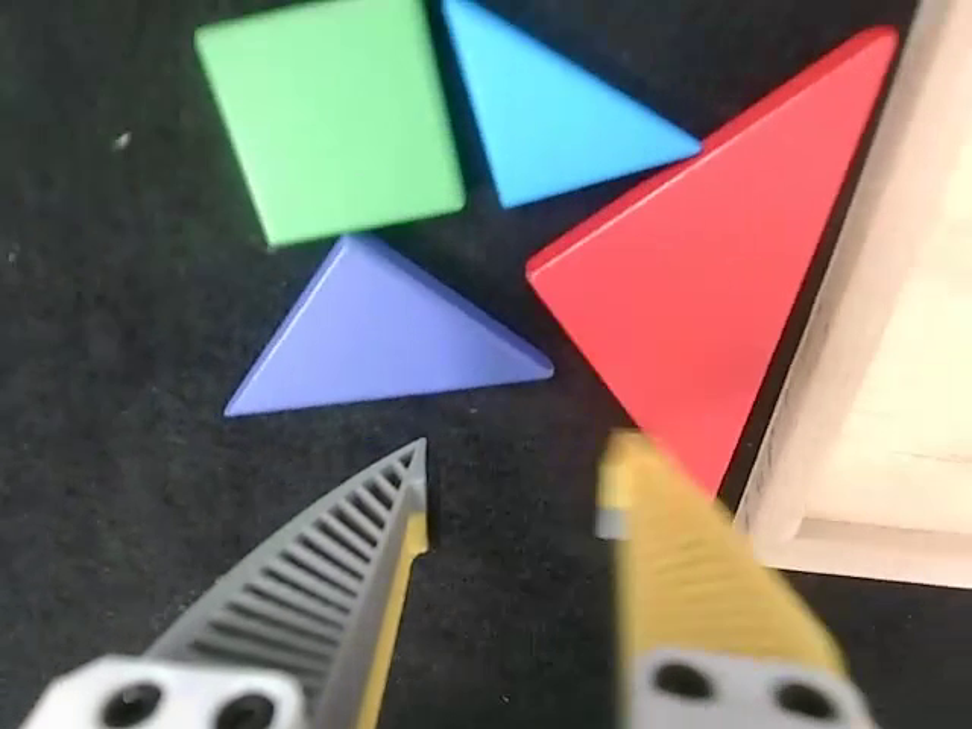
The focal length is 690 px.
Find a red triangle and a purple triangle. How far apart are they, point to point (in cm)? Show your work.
Red triangle: pixel (729, 265), depth ~ 12.7 cm
Purple triangle: pixel (372, 333), depth ~ 13.5 cm
Gap across the image ~ 6.8 cm
Depth gap = 13.5 - 12.7 = 0.8 cm
Straight-line distance = sqrt(gap across the image**2 + depth gap**2) = sqrt(6.8**2 + 0.8**2) = 6.8 cm
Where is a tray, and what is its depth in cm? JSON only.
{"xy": [889, 441], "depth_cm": 14.9}
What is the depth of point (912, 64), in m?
0.115
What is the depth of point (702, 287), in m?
0.129
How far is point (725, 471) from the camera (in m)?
0.157
